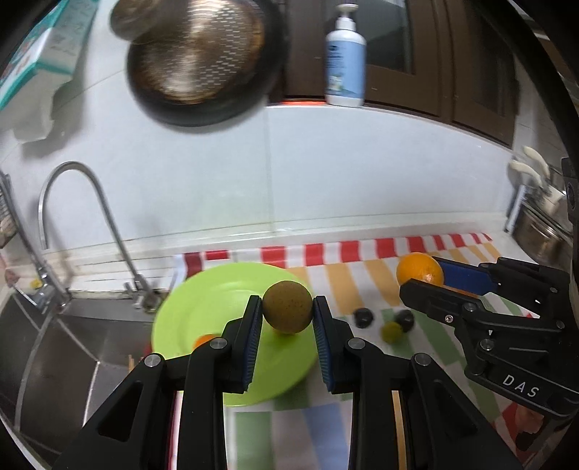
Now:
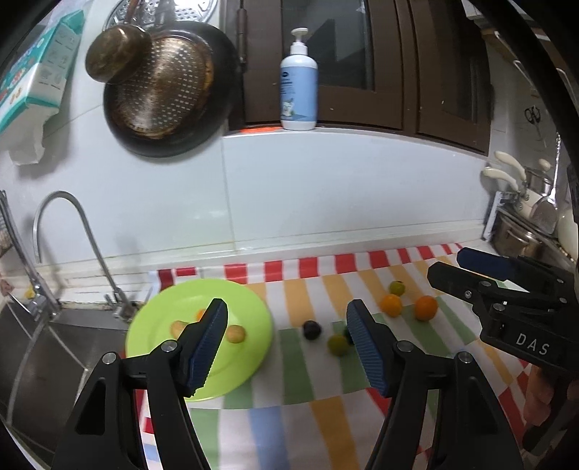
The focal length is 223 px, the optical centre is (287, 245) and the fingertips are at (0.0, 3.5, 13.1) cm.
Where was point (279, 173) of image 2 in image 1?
[325, 150]
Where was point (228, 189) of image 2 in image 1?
[270, 164]
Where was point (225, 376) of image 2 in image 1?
[276, 373]
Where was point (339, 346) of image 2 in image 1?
[392, 334]
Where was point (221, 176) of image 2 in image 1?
[262, 150]
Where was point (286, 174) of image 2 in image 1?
[332, 151]
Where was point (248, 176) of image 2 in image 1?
[292, 151]
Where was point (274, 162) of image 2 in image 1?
[320, 137]
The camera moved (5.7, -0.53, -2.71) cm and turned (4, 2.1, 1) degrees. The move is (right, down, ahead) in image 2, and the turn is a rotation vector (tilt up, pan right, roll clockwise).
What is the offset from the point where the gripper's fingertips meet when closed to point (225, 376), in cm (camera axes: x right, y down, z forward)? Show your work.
Match in image 1: (276, 373)
Lens distortion: too large to triangulate
Depth ≈ 22.4 cm
Right of the camera ≈ -7.3 cm
Down from the camera ≈ 15.5 cm
From the fingertips = (right, down, depth) - fingertips = (-7.3, 15.5, 22.4) - (0.0, 3.5, 13.1) = (-7.3, 12.0, 9.3) cm
Would closing now pinch that exact spot? no
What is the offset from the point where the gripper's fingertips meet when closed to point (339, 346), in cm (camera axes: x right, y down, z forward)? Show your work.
Match in image 1: (392, 334)
Lens distortion: too large to triangulate
Depth ≈ 25.3 cm
Right of the camera ≈ 6.5 cm
Down from the camera ≈ 12.7 cm
From the fingertips = (right, down, depth) - fingertips = (6.5, 12.7, 25.3) - (0.0, 3.5, 13.1) = (6.5, 9.2, 12.2) cm
Would closing now pinch that exact spot? no
